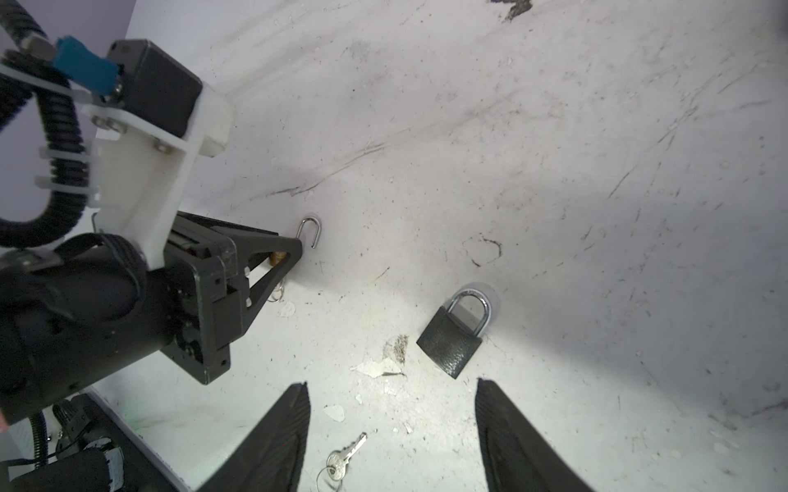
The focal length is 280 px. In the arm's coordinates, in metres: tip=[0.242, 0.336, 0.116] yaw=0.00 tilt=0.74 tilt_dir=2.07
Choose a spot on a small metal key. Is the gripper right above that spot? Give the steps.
Small metal key: at (340, 456)
Where the gripper would land: (441, 346)
Gap right in the image ≈ -0.079 m
Gap up in the image ≈ -0.079 m
Image right, in the arm's axes = (cos(yaw), sin(yaw)) = (cos(0.00), sin(0.00)) = (1.000, 0.000)
Image up, in the arm's axes = (-sin(yaw), cos(yaw)) = (0.000, 1.000)
Move = gap right · image right + gap up · image up = -0.079 · (1.000, 0.000) + (-0.079) · (0.000, 1.000) = (-0.079, -0.079) m
New position = tip + move = (0.242, 0.336) + (-0.079, -0.079) = (0.163, 0.257) m
Distance to move = √((-0.079)² + (-0.079)²) = 0.112 m
Lined up (within 0.02 m)? 0.112 ≥ 0.02, so no
